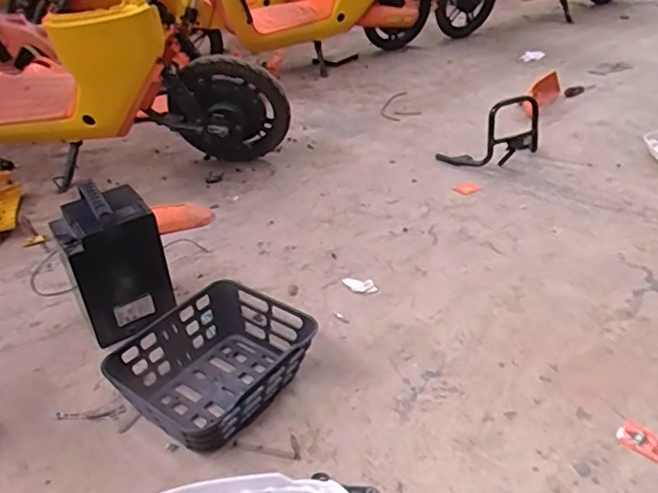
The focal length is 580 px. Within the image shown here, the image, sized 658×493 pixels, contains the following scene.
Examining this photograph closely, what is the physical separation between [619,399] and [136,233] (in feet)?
3.095

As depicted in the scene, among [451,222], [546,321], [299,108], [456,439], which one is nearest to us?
[456,439]

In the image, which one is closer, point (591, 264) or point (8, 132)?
point (591, 264)

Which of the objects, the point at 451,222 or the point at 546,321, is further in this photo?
the point at 451,222

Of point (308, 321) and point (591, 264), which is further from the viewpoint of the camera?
point (591, 264)

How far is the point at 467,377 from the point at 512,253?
1.622 ft

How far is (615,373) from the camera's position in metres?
1.148

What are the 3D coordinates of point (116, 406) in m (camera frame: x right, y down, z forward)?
(-0.394, 0.297, 1.056)

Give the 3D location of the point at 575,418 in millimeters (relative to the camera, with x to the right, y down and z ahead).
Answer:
(429, 301, 1053)

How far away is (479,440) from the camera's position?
0.998m

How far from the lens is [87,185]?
1.118 metres

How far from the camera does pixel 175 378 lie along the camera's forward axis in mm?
1110

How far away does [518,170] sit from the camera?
6.509ft

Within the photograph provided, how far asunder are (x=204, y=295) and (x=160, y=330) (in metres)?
0.123

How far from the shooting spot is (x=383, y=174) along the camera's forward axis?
1.941 m

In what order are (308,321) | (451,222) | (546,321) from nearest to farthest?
1. (308,321)
2. (546,321)
3. (451,222)

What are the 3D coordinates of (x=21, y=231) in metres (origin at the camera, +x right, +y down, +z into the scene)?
(-0.845, -0.040, 1.551)

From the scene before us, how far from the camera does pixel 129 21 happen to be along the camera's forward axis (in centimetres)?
144.1

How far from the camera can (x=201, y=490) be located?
868 millimetres

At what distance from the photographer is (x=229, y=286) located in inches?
47.80

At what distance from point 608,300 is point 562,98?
1.494 metres

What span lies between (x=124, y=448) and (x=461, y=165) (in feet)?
4.632

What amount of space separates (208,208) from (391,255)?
0.547 m
